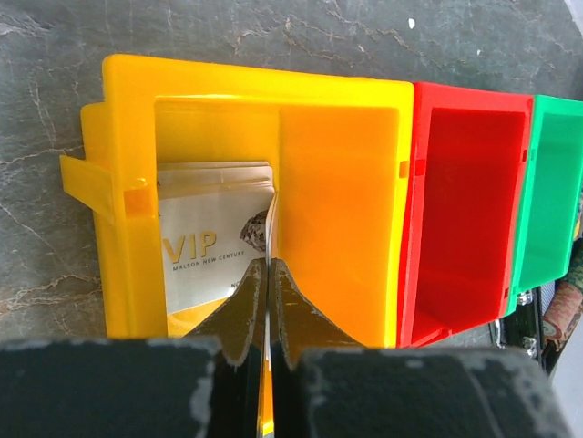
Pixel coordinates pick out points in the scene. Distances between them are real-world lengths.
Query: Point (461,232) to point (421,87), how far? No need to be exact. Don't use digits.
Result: fourteen centimetres
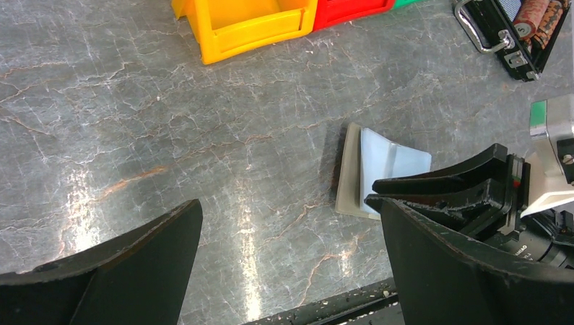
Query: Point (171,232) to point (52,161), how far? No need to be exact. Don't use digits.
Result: twenty centimetres
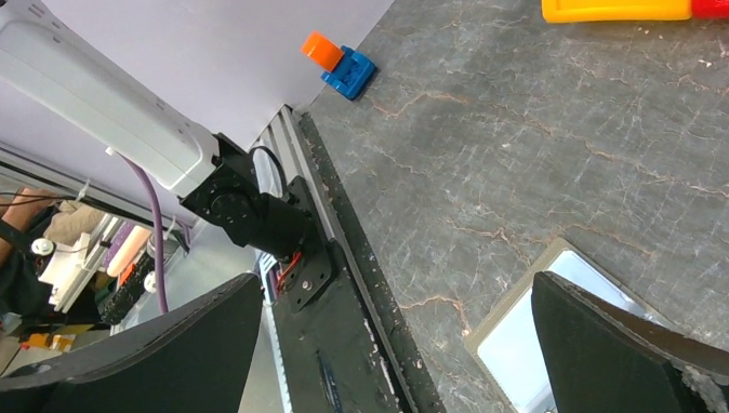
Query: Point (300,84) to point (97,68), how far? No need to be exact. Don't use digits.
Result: forty-two centimetres
